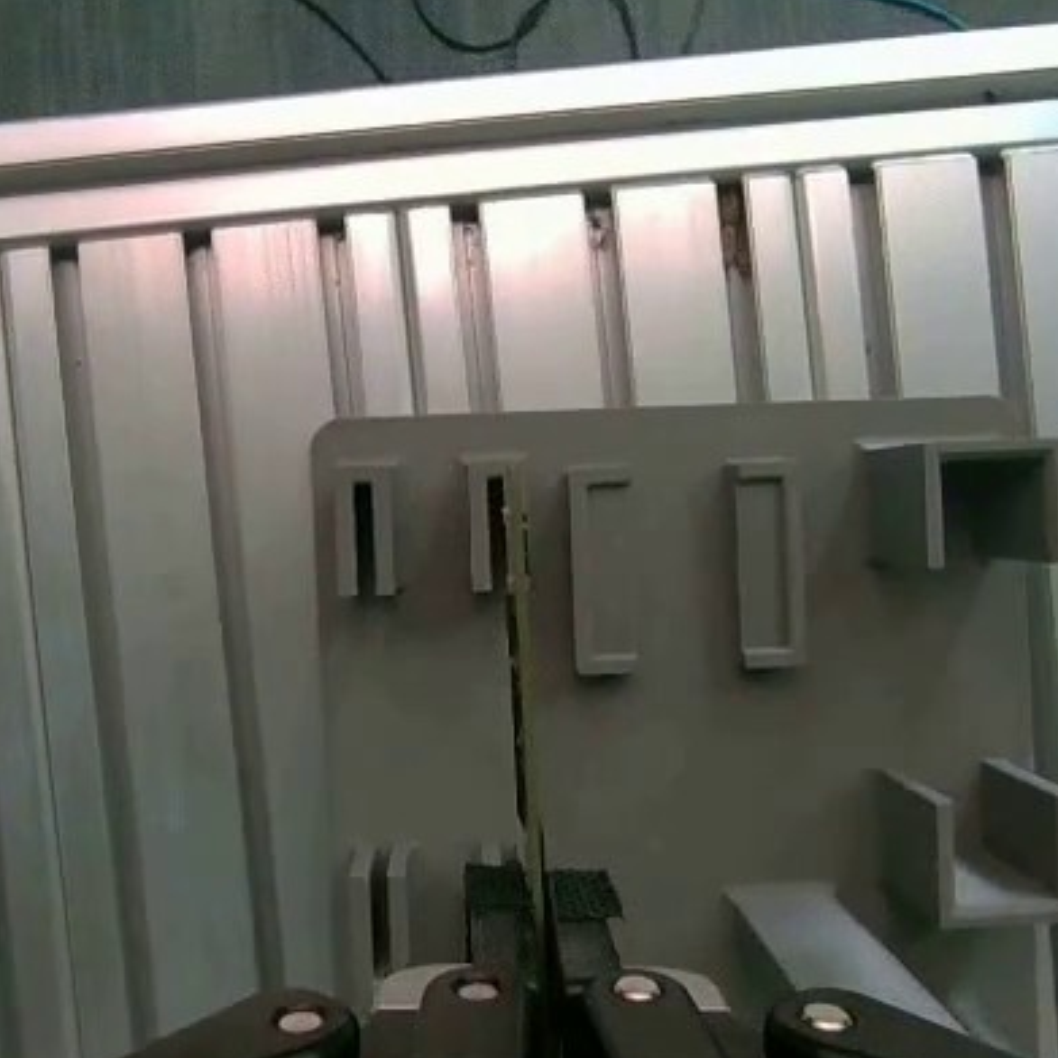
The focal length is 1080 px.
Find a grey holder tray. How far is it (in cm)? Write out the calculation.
Pixel: (780, 615)
Edge pixels: (329, 711), (1029, 684)
Span in pixels = √((1029 - 329)² + (711 - 684)²) = 701 px
Real span ≈ 20.5 cm
Distance from the camera = focal length · real span / span in pixels = 1080 · 20.5 / 701 = 31.6 cm
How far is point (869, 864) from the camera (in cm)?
31.2
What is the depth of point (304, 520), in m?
0.316
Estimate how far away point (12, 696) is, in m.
0.316
